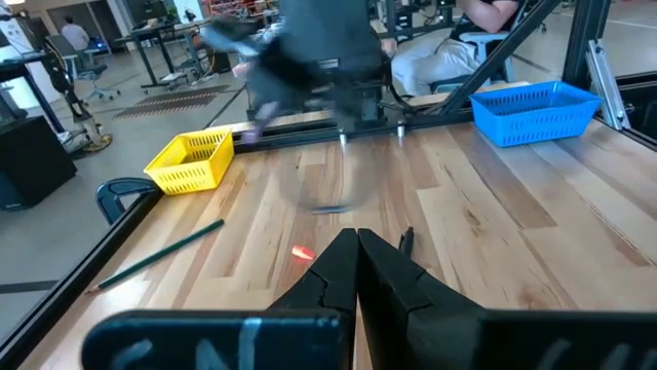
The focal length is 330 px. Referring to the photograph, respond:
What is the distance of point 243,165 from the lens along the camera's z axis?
61.2 cm

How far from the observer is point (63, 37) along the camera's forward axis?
3871mm

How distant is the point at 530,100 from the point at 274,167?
1.498ft

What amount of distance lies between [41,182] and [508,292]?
347.6 cm

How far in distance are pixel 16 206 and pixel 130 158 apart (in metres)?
0.885

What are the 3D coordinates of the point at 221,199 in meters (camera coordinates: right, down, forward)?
(-0.170, 0.019, 0.517)

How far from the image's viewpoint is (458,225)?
38.0 centimetres

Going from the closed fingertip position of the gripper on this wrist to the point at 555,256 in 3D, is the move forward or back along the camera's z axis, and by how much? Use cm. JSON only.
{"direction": "forward", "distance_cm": 20.9}

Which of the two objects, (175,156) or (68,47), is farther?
(68,47)

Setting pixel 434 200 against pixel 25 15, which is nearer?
pixel 434 200

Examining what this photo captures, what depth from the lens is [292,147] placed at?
0.646m

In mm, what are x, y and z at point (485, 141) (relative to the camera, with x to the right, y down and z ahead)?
(251, -75, 537)

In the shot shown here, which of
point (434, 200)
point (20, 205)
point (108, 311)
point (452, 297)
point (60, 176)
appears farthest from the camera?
point (60, 176)

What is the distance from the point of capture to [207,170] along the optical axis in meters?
0.527

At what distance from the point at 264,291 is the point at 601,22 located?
639 millimetres

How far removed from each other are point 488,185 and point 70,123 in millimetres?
4507

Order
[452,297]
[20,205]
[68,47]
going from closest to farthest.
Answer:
[452,297] → [20,205] → [68,47]

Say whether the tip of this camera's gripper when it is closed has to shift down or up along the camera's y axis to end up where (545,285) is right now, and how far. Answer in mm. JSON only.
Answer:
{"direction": "down", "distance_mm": 68}

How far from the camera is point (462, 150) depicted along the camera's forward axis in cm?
52.7

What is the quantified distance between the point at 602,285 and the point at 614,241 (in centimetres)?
6.5

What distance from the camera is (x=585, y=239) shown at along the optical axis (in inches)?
12.98

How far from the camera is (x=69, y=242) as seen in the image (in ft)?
6.810

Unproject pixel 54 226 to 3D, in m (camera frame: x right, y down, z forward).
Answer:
(-1.915, 0.270, 2.284)

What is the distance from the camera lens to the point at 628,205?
36.1 cm

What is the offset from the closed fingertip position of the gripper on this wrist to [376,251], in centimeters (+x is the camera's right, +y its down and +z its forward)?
(0.2, -0.3, -2.4)

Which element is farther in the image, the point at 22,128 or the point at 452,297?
the point at 22,128

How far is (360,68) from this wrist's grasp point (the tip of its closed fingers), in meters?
0.235
